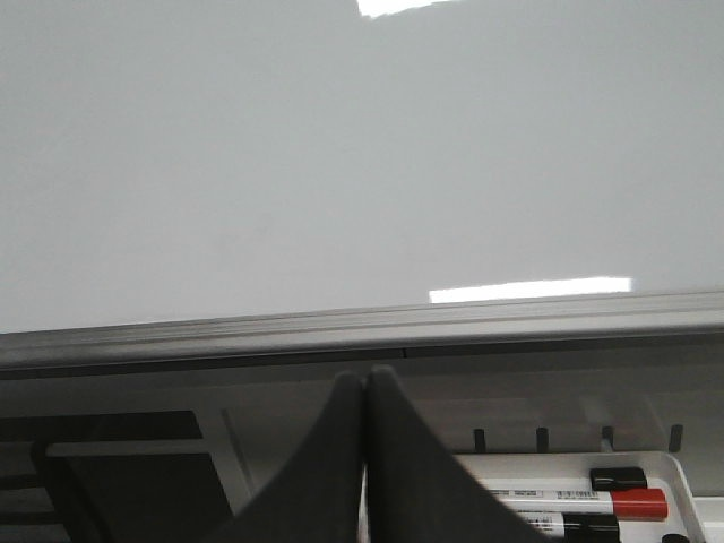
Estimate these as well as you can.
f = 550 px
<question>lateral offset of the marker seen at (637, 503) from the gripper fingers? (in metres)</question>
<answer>About 0.160 m right.</answer>
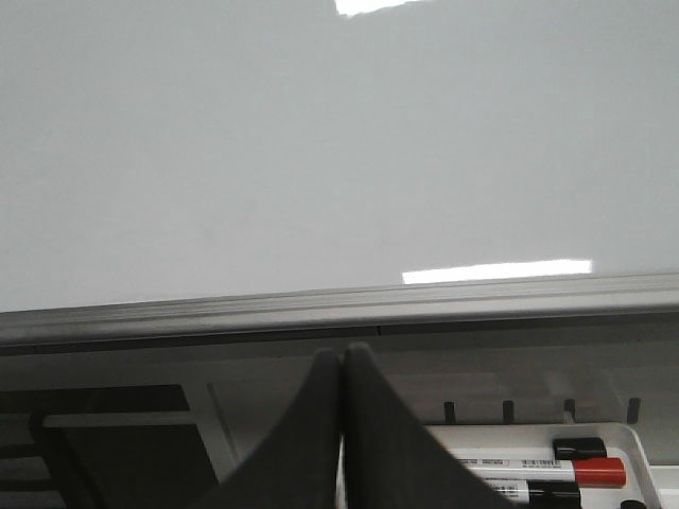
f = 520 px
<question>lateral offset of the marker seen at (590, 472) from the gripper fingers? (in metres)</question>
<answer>About 0.156 m right.</answer>
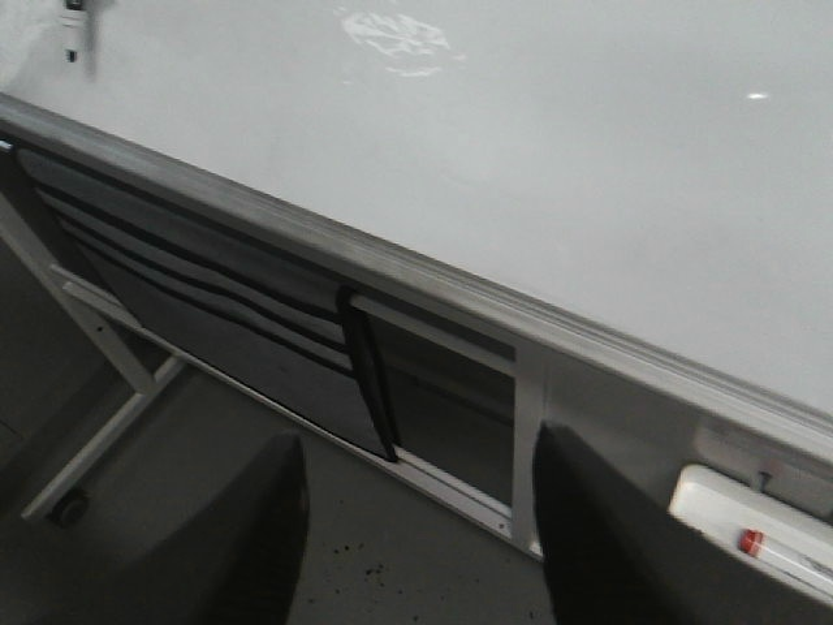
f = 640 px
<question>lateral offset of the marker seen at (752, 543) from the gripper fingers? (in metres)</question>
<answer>About 0.187 m right.</answer>
